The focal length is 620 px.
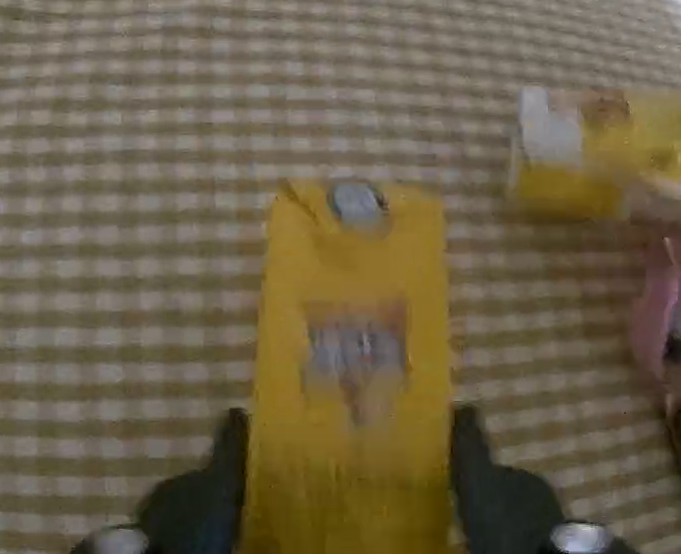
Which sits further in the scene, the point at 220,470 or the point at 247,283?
the point at 247,283

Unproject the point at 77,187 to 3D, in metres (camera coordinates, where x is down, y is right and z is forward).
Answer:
(-0.027, -0.079, 0.173)

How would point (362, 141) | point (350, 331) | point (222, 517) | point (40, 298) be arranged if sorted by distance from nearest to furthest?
point (222, 517), point (350, 331), point (40, 298), point (362, 141)

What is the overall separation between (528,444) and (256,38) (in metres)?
0.163

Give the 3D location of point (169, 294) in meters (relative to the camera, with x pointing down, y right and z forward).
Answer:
(0.005, -0.048, 0.168)

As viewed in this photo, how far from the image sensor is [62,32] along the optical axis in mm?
189

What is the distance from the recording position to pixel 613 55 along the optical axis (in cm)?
24.5

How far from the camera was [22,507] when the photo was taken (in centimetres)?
13.9

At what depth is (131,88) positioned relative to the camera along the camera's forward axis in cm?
18.8

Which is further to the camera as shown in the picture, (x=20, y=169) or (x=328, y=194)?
(x=20, y=169)

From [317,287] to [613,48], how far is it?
0.212m

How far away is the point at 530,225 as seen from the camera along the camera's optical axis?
7.94 inches

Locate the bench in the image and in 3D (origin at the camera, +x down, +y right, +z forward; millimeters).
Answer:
(7, 91), at (-61, -111, 177)

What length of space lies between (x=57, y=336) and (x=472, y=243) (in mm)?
129

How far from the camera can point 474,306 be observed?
0.613 ft

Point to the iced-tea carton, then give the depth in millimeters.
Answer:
(347, 363), 109 millimeters

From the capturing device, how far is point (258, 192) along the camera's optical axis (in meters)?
0.185

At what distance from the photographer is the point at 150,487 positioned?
149mm
